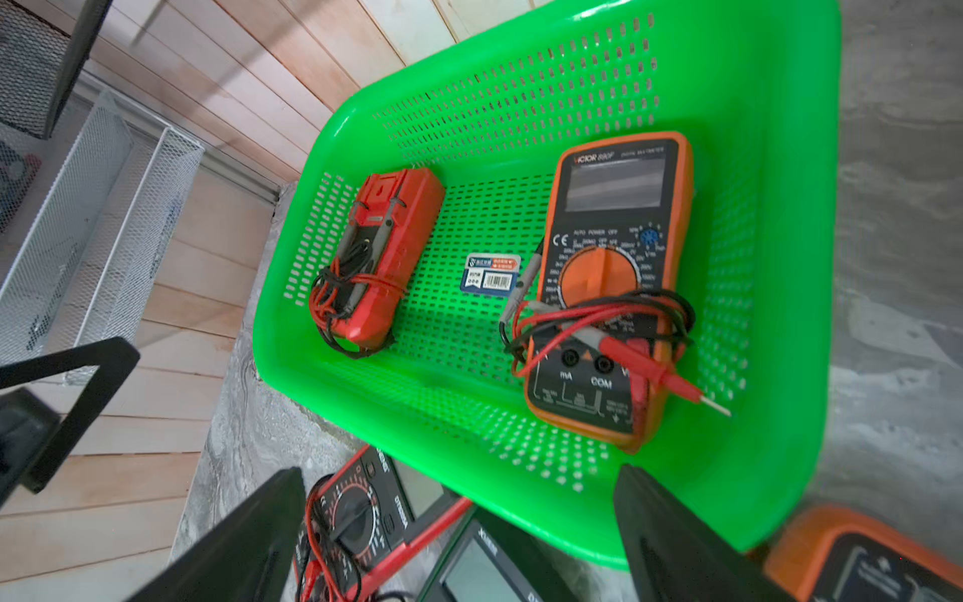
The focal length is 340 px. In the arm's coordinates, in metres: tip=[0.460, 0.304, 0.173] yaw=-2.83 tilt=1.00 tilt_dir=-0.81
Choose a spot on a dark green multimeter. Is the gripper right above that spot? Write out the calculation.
Dark green multimeter: pixel (493, 563)
Spot straight below the gripper: (552, 475)
Error right in the image ≈ -0.066 m
Error up in the image ≈ -0.051 m
Image right, in the arm's axes = (cos(yaw), sin(yaw)) = (cos(-2.83), sin(-2.83)) = (-0.952, -0.307)
Image up, in the arm's axes = (-sin(yaw), cos(yaw)) = (0.307, -0.952)
Move = error right · image right + error up · image up = -0.066 · (-0.952, -0.307) + (-0.051) · (0.307, -0.952) = (0.047, 0.069) m
Goal = tip + move = (0.460, 0.304) + (0.047, 0.069) = (0.507, 0.373) m
Length of the move = √(0.047² + 0.069²) = 0.083 m
Lined up (within 0.02 m)? 0.083 ≥ 0.02, so no
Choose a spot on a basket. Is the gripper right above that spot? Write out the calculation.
Basket: pixel (724, 71)
Spot straight below the gripper: (552, 475)
Error right in the image ≈ 0.105 m
Error up in the image ≈ 0.180 m
Image right, in the arm's axes = (cos(yaw), sin(yaw)) = (cos(-2.83), sin(-2.83)) = (-0.952, -0.307)
Image up, in the arm's axes = (-sin(yaw), cos(yaw)) = (0.307, -0.952)
Move = error right · image right + error up · image up = 0.105 · (-0.952, -0.307) + 0.180 · (0.307, -0.952) = (-0.045, -0.204) m
Goal = tip + move = (0.460, 0.304) + (-0.045, -0.204) = (0.415, 0.100) m
Length of the move = √((-0.045)² + (-0.204)²) = 0.209 m
Lined up (within 0.02 m)? 0.209 ≥ 0.02, so no
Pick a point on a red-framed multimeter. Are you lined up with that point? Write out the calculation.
Red-framed multimeter: pixel (379, 510)
Spot straight below the gripper: (552, 475)
Error right in the image ≈ -0.161 m
Error up in the image ≈ -0.031 m
Image right, in the arm's axes = (cos(yaw), sin(yaw)) = (cos(-2.83), sin(-2.83)) = (-0.952, -0.307)
Image up, in the arm's axes = (-sin(yaw), cos(yaw)) = (0.307, -0.952)
Move = error right · image right + error up · image up = -0.161 · (-0.952, -0.307) + (-0.031) · (0.307, -0.952) = (0.144, 0.079) m
Goal = tip + move = (0.460, 0.304) + (0.144, 0.079) = (0.604, 0.383) m
Length of the move = √(0.144² + 0.079²) = 0.164 m
Lined up (within 0.02 m)? 0.164 ≥ 0.02, so no
